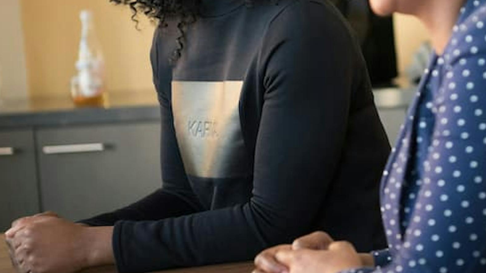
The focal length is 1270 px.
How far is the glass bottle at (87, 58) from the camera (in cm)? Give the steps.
Endpoints: (87, 10), (87, 106)
Physical size ≈ 30.9 cm
Size in the image = 106 - 10 = 96 px
Depth = focal length * physical size / size in the image = 1270 * 30.9 / 96 = 408.8 cm
